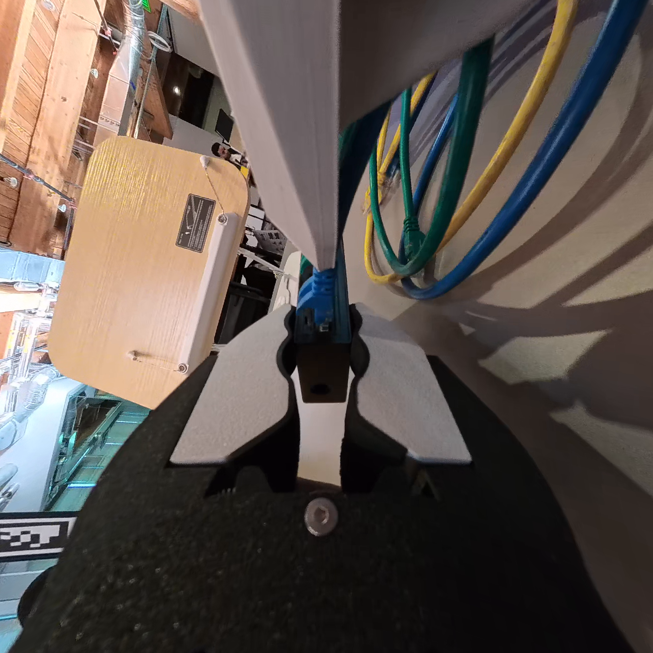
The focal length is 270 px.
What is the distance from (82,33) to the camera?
378.7 centimetres

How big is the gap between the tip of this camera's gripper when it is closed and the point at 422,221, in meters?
0.110

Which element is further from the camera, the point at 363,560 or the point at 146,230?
the point at 146,230

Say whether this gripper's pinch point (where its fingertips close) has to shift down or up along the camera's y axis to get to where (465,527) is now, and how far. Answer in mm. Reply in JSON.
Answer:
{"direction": "down", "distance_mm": 45}

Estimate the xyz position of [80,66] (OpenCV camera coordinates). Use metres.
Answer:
(-3.442, -3.637, 3.828)

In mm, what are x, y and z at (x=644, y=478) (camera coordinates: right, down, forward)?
(91, 43, 78)

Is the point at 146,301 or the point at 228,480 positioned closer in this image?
the point at 228,480

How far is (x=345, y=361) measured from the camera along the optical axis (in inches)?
4.44

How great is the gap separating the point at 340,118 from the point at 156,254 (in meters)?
0.394

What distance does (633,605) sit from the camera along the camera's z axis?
0.075 meters

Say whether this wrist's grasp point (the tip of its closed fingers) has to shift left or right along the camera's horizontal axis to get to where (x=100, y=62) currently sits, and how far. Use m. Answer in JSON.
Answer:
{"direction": "left", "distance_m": 3.660}

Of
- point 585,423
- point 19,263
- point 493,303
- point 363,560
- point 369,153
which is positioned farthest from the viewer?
point 19,263

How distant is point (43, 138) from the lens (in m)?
3.786

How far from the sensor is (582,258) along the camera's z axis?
104 millimetres

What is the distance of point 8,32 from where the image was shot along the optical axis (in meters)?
2.712

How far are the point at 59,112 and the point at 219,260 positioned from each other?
5776 mm

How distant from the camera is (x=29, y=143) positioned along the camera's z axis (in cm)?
372.2

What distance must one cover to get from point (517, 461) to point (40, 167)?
5.943 metres

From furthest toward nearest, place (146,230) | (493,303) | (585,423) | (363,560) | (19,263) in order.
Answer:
(19,263) → (146,230) → (493,303) → (585,423) → (363,560)

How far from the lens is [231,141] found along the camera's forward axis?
3.508 meters

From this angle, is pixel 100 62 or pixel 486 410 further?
pixel 100 62

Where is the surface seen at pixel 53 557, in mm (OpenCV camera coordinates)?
(-778, 657, 781)

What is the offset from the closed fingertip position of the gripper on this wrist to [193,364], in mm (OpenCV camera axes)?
(-167, 59, 204)

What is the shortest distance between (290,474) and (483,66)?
5.43 inches

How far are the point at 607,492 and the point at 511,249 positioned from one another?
0.325 feet

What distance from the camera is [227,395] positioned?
78 millimetres

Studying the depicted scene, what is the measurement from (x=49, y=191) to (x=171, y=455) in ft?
19.006
